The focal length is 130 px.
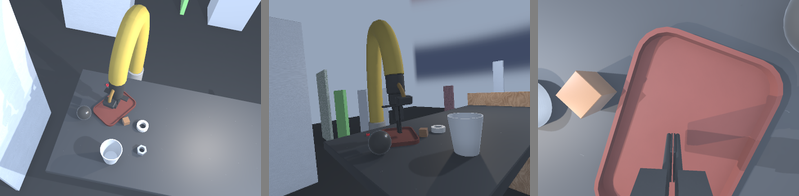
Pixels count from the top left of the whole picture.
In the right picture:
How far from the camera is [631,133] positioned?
0.14 meters

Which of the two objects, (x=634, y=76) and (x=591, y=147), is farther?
(x=591, y=147)

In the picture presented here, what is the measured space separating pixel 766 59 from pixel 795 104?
0.05m

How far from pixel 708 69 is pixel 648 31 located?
0.216ft

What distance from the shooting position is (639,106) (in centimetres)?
13.2

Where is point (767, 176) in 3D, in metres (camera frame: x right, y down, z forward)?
(0.103, 0.081, 0.138)

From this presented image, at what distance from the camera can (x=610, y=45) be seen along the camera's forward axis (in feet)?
0.42

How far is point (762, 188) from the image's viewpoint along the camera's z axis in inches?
5.52

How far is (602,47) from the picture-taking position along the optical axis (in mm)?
128

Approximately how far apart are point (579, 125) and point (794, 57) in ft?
0.72

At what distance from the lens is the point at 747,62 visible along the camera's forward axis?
11.8 centimetres

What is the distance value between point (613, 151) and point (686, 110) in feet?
0.29

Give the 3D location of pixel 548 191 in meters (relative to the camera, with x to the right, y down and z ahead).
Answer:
(-0.144, 0.112, 0.158)

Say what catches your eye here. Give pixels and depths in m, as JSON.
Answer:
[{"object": "tray", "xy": [691, 105], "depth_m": 0.128}, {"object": "block", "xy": [586, 93], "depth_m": 0.107}]

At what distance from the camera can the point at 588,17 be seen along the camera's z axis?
4.90 inches

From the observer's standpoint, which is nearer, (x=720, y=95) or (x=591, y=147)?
(x=720, y=95)

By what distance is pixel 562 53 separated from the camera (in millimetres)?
131
